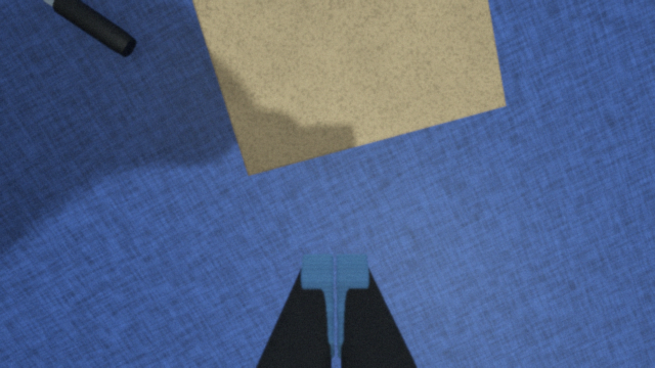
Distance of the box at pixel (346, 71) from the lens (cm)? Leave out the unit.
14.8
Estimate how far from the lens the point at (308, 172) is. Give it in cm. Leave out the unit.
21.2
What's the z-distance of the point at (591, 294) from the camera (cm)? Leave out the unit.
23.1
If I'm looking through this camera, how far away is the plug at pixel (95, 25) (cm)? Leave out the unit.
18.6
How much distance separates the camera from the point at (75, 174) (cm)? Leave out the unit.
21.0
